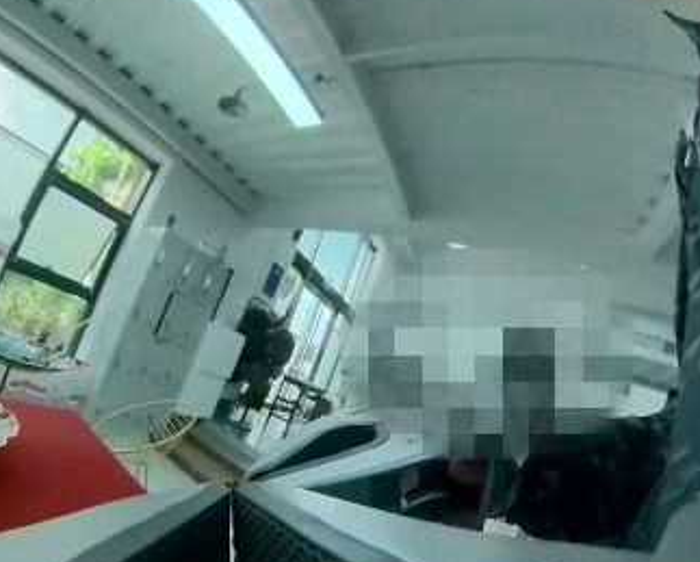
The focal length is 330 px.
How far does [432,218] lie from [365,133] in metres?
1.133

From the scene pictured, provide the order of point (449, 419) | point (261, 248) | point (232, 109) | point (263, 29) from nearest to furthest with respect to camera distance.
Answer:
1. point (449, 419)
2. point (263, 29)
3. point (232, 109)
4. point (261, 248)

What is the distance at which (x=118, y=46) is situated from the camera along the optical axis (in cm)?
190.4

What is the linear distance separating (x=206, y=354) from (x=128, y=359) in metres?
0.849

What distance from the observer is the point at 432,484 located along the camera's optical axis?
0.164 m

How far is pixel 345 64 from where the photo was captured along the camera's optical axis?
173.1 cm

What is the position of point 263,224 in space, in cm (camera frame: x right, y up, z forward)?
(-99.5, 68.7, 381.5)

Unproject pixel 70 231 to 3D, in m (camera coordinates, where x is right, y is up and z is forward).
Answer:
(-2.466, 0.546, 2.260)

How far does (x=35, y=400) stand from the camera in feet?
5.324

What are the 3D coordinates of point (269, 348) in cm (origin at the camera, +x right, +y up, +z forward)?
(-90.7, -78.4, 369.9)

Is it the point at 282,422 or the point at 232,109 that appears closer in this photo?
the point at 232,109

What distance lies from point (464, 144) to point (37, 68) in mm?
3371

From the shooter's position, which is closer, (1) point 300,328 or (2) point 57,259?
(2) point 57,259

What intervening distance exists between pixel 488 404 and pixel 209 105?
3.096 m

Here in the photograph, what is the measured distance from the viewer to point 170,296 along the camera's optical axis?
8.441 ft

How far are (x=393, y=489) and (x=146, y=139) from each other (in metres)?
3.413

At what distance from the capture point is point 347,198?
3443 millimetres

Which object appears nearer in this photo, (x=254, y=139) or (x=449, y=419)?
(x=449, y=419)

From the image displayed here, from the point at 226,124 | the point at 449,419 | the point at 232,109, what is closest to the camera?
the point at 449,419

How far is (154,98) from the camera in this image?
2490mm

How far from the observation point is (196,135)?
9.715ft

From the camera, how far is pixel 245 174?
11.452 feet

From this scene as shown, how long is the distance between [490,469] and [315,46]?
2.316 meters
